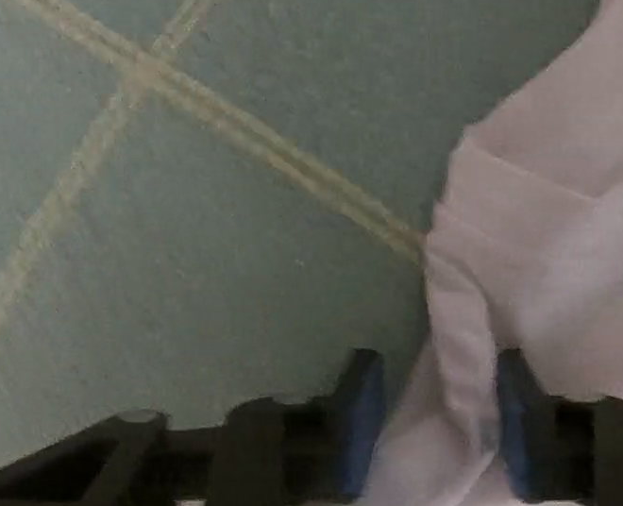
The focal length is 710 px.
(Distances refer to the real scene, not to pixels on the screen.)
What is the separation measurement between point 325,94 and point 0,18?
88 mm

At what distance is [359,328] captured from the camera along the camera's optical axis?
0.533 ft

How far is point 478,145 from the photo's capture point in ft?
0.522

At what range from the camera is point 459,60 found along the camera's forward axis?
163 mm

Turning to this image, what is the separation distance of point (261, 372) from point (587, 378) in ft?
0.242

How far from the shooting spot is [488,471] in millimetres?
142

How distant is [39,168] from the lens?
6.39 inches

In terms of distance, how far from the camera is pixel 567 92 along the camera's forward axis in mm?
155

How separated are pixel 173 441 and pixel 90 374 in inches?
2.93

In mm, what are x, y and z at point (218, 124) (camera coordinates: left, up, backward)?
(22, 30, -163)

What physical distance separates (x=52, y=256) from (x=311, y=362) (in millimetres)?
67

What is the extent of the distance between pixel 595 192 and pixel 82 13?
0.429ft

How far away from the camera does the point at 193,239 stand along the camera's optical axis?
163mm

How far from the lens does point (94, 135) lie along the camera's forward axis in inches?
6.40

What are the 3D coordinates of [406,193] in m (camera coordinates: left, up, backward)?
(-0.022, 0.014, -0.163)

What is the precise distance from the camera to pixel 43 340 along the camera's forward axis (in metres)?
0.162

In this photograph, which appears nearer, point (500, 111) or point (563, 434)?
point (563, 434)

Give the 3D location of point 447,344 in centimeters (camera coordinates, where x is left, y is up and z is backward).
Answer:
(-2.9, -2.0, -14.8)

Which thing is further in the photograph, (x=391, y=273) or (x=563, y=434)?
(x=391, y=273)

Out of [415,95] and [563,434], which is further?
[415,95]
